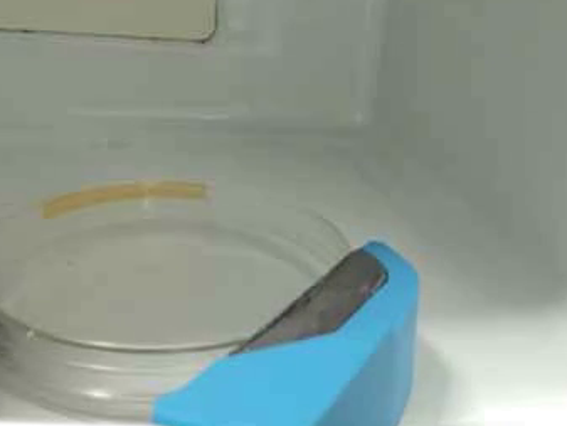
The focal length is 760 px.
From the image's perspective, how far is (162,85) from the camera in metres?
0.321

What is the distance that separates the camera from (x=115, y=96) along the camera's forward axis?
1.054 feet

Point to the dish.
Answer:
(158,278)

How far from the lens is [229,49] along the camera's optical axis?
1.045ft

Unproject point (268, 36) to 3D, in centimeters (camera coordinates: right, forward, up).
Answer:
(-0.6, 31.8, 7.4)

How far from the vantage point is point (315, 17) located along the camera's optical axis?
0.316 metres

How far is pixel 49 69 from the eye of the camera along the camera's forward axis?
0.314m

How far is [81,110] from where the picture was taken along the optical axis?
0.321 metres

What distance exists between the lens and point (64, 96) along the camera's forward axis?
319 millimetres

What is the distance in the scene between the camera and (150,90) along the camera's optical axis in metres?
0.322

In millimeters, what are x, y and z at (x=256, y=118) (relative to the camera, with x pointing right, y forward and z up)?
(-12, 330, 41)
